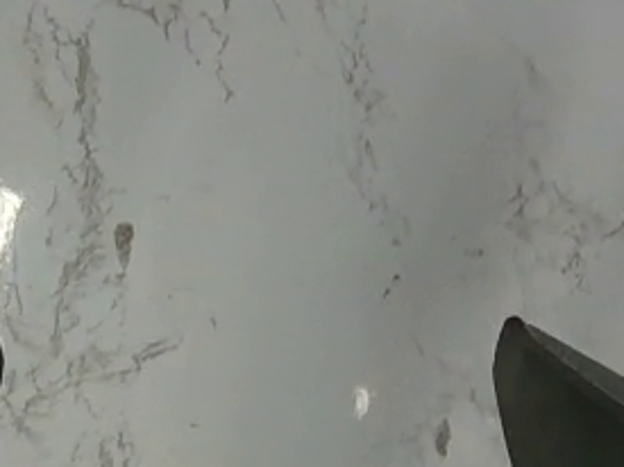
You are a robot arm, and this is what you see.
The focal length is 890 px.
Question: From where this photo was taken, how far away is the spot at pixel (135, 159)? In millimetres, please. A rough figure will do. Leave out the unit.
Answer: 305

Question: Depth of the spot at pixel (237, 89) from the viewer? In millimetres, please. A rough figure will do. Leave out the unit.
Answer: 304

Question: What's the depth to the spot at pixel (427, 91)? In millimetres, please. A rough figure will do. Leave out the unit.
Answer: 304

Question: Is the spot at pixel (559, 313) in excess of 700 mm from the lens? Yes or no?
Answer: No.

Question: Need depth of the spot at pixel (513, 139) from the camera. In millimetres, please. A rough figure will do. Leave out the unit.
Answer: 304

